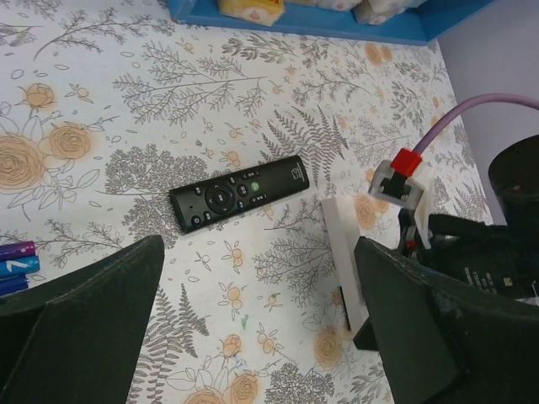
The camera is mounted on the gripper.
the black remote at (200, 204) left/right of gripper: Left
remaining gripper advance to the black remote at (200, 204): 3.9in
